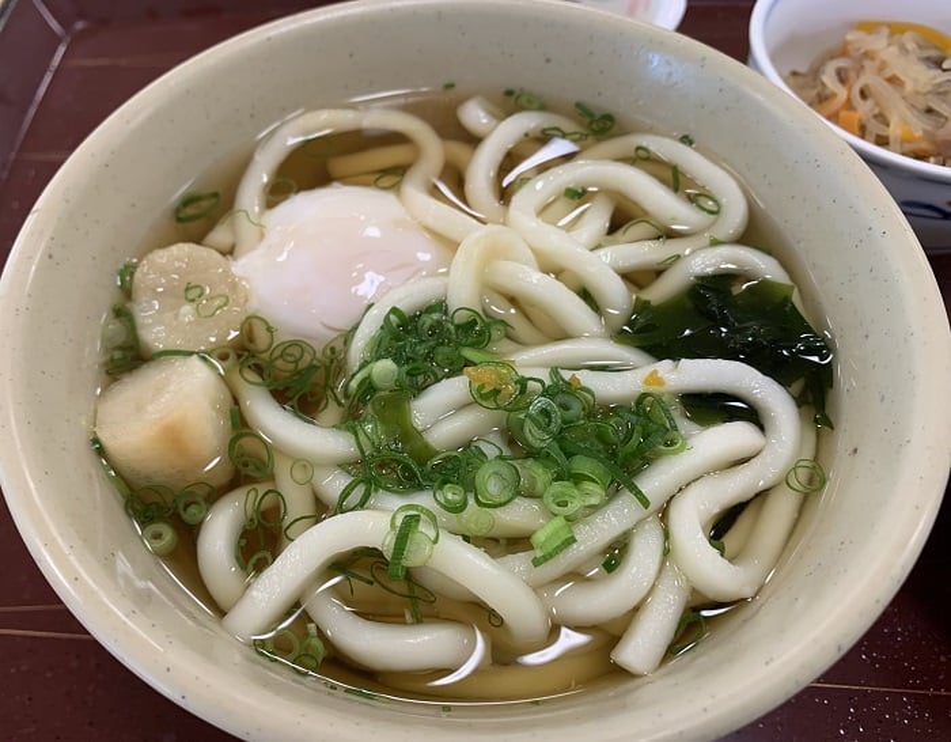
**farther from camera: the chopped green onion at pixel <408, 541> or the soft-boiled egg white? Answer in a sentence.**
Between the chopped green onion at pixel <408, 541> and the soft-boiled egg white, the one lying at greater depth is the soft-boiled egg white.

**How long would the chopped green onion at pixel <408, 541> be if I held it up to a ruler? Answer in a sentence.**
Physically, the chopped green onion at pixel <408, 541> is about 1.3cm in length.

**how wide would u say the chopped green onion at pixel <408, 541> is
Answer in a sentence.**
To fit around the chopped green onion at pixel <408, 541>, the fingers should spread 0.8cm.

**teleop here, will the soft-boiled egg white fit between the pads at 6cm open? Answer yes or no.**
yes

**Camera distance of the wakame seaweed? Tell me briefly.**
The wakame seaweed sits 26.4cm from the camera.

